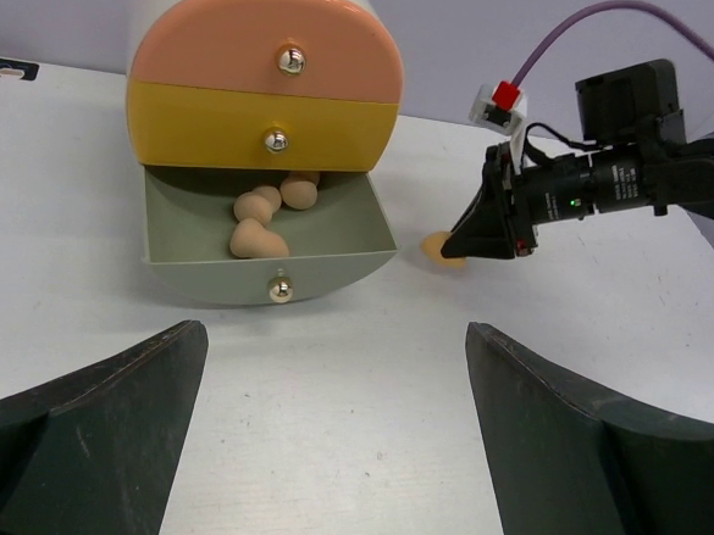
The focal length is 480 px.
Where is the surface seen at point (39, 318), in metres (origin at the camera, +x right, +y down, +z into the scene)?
(-0.268, 0.043, 0.396)

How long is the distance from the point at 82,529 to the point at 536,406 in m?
0.087

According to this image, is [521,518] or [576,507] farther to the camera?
[521,518]

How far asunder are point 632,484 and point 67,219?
515mm

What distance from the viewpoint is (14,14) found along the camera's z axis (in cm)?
53.1

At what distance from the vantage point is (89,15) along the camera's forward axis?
1.787 ft

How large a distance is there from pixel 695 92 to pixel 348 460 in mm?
844

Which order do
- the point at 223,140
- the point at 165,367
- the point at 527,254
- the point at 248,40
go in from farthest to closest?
the point at 527,254
the point at 223,140
the point at 248,40
the point at 165,367

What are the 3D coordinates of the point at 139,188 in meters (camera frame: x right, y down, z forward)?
(-0.233, -0.085, 0.510)

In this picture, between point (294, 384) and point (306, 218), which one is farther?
point (306, 218)

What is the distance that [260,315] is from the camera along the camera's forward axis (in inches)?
18.11

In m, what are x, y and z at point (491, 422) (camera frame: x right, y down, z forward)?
(0.035, 0.040, 0.123)

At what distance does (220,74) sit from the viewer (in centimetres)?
35.6

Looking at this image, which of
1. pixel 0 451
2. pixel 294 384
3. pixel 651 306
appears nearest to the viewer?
pixel 0 451

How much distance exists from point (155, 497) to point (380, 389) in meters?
0.351

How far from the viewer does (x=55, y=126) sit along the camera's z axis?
525 mm

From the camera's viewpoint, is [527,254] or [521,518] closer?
[521,518]

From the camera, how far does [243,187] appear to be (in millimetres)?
508

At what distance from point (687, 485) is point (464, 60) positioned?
713 millimetres

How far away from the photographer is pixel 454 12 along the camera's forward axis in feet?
2.036

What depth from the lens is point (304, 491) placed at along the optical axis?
0.377 meters

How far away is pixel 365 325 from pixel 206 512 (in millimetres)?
223

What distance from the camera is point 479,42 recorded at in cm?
66.1
